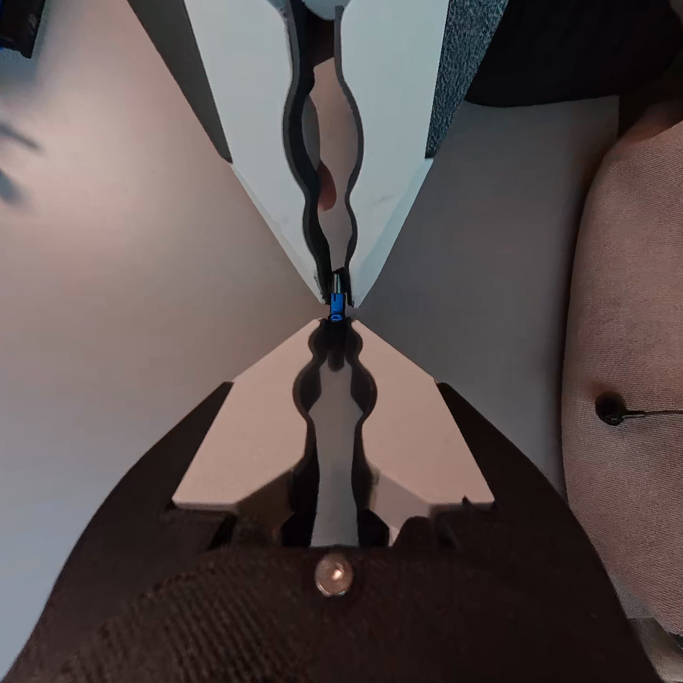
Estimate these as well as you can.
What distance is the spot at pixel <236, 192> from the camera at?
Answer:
Around 18 cm.
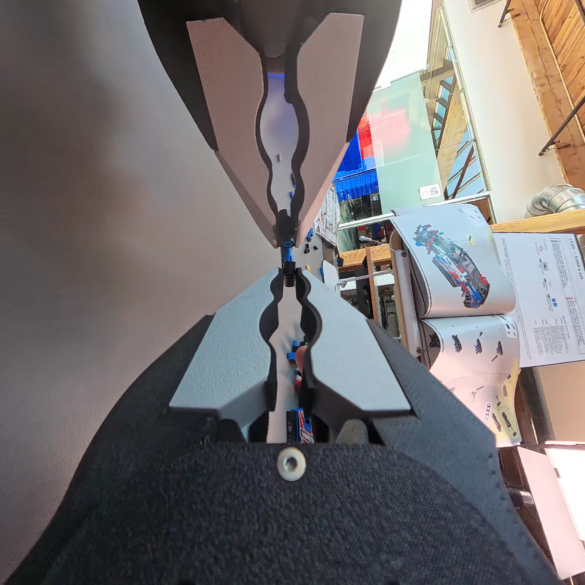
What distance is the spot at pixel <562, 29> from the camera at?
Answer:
Around 333 cm.
